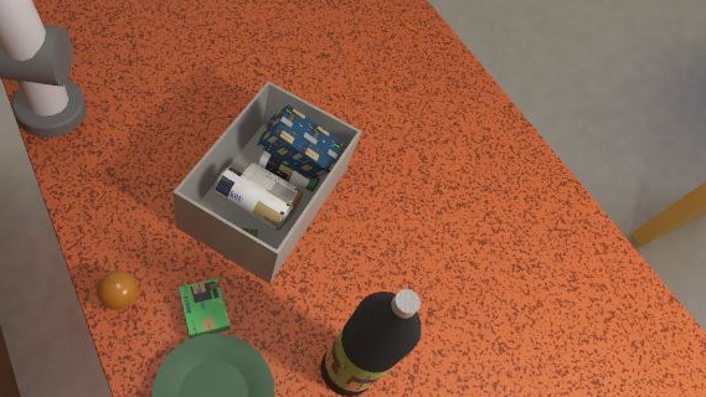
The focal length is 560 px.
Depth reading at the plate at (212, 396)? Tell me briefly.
I'd estimate 83.1 centimetres.

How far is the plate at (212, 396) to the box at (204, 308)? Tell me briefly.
Best guess: 14.0 centimetres.

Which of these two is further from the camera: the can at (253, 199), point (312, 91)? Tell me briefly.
Point (312, 91).

